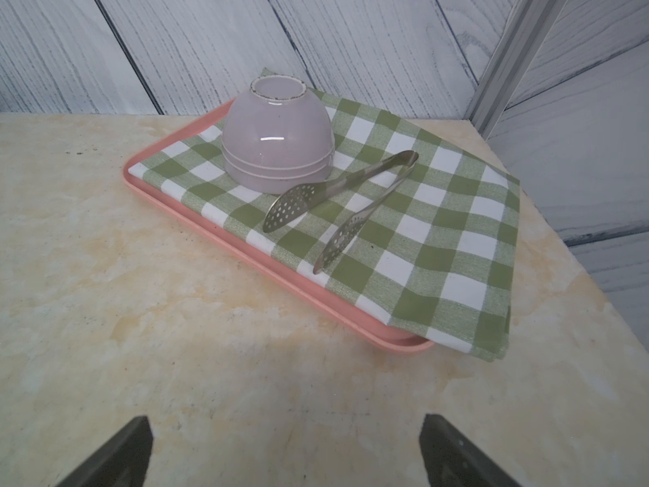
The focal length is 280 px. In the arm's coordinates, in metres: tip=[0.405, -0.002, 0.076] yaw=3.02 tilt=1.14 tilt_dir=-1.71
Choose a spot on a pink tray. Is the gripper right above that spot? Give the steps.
Pink tray: at (391, 338)
Spot straight below the gripper: (287, 445)
Offset right in the image ≈ 0.063 m
Offset up in the image ≈ 0.051 m
Image right, in the arm's axes = (cos(yaw), sin(yaw)) = (cos(3.02), sin(3.02)) = (-0.993, 0.121)
Image up, in the arm's axes = (-sin(yaw), cos(yaw)) = (-0.121, -0.993)
Move = offset right × image right + offset up × image up = 0.063 × (-0.993, 0.121) + 0.051 × (-0.121, -0.993) = (-0.069, -0.043) m
Target = tip + move = (0.405, -0.002) + (-0.069, -0.043) = (0.336, -0.045) m
Length of the move = √((-0.069)² + (-0.043)²) = 0.081 m
Lined up (within 0.02 m)? 0.081 ≥ 0.02, so no
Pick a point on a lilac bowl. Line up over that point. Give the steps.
Lilac bowl: at (278, 141)
Spot straight below the gripper: (287, 445)
Offset right in the image ≈ -0.009 m
Offset up in the image ≈ 0.173 m
Image right, in the arm's axes = (cos(yaw), sin(yaw)) = (cos(3.02), sin(3.02)) = (-0.993, 0.121)
Image up, in the arm's axes = (-sin(yaw), cos(yaw)) = (-0.121, -0.993)
Move = offset right × image right + offset up × image up = -0.009 × (-0.993, 0.121) + 0.173 × (-0.121, -0.993) = (-0.012, -0.173) m
Target = tip + move = (0.405, -0.002) + (-0.012, -0.173) = (0.393, -0.175) m
Length of the move = √((-0.012)² + (-0.173)²) = 0.173 m
Lined up already (within 0.02 m)? 0.173 ≥ 0.02, so no
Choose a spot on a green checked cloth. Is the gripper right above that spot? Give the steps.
Green checked cloth: at (424, 270)
Spot straight below the gripper: (287, 445)
Offset right in the image ≈ 0.095 m
Offset up in the image ≈ 0.096 m
Image right, in the arm's axes = (cos(yaw), sin(yaw)) = (cos(3.02), sin(3.02)) = (-0.993, 0.121)
Image up, in the arm's axes = (-sin(yaw), cos(yaw)) = (-0.121, -0.993)
Move = offset right × image right + offset up × image up = 0.095 × (-0.993, 0.121) + 0.096 × (-0.121, -0.993) = (-0.106, -0.084) m
Target = tip + move = (0.405, -0.002) + (-0.106, -0.084) = (0.299, -0.086) m
Length of the move = √((-0.106)² + (-0.084)²) = 0.135 m
Lined up (within 0.02 m)? 0.135 ≥ 0.02, so no
